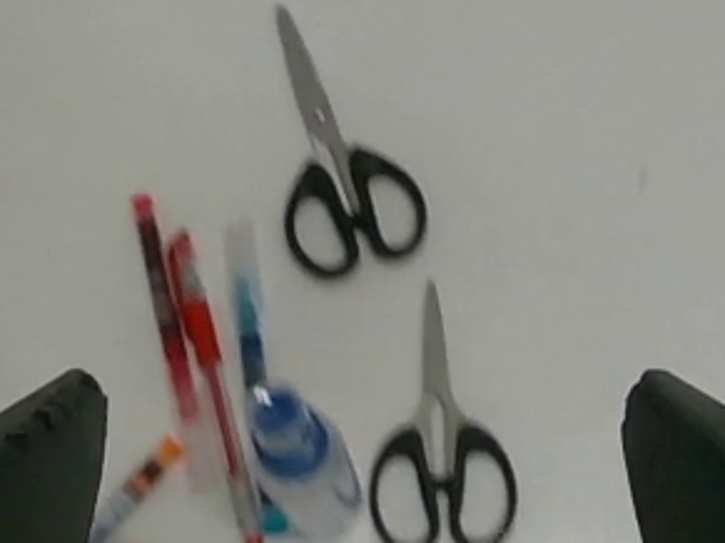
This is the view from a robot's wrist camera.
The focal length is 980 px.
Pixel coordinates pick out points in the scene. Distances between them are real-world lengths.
est. distance the spot at pixel 38,472 to the spot at pixel 217,217: 13 inches
the spot at pixel 275,439 or the spot at pixel 217,217 farther away: the spot at pixel 217,217
camera distance the spot at pixel 217,374 minus the spot at pixel 56,452: 12 inches
the spot at pixel 257,103 z distance from camera: 19 inches
closer to camera (the spot at pixel 519,227 vs the spot at pixel 38,472): the spot at pixel 38,472
